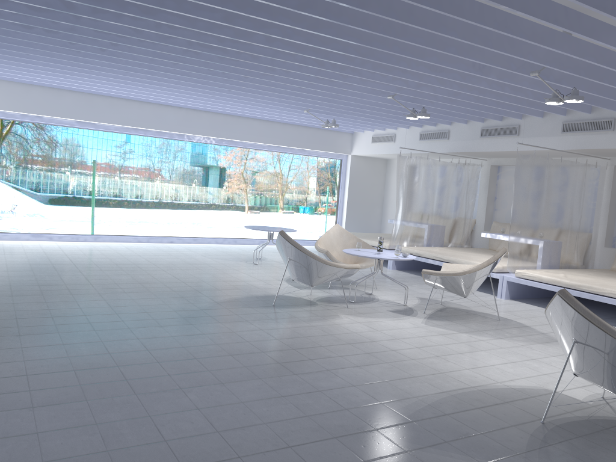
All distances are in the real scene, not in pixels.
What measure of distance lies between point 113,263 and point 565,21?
585 cm

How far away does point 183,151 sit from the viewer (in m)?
11.4

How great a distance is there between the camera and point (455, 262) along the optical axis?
24.5ft

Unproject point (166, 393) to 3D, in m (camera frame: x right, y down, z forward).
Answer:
(-0.78, 0.90, 2.95)

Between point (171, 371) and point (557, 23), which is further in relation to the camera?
point (557, 23)

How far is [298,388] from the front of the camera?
3.18 metres

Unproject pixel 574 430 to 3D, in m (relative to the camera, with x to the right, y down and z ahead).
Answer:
(1.45, 1.08, 2.90)

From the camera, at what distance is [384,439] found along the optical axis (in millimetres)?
2605

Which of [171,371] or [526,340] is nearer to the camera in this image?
[171,371]

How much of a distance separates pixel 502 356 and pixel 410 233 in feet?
15.4

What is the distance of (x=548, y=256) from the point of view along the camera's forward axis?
717 centimetres

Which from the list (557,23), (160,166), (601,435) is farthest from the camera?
(160,166)

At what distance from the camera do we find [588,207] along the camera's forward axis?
7.54 meters

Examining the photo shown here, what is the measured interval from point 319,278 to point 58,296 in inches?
97.6

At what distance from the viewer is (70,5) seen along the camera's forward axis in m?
4.33

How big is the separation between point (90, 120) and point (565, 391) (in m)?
7.94

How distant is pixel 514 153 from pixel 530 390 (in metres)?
5.52

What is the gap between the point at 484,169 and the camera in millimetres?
9621

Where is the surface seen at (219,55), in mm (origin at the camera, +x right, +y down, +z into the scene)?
(-888, -1773, 5376)

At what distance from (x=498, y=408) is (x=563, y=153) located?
18.5ft

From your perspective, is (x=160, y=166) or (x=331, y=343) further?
(x=160, y=166)

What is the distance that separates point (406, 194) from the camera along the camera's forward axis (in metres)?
8.73

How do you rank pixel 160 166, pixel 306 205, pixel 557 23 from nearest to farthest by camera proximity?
pixel 557 23, pixel 160 166, pixel 306 205
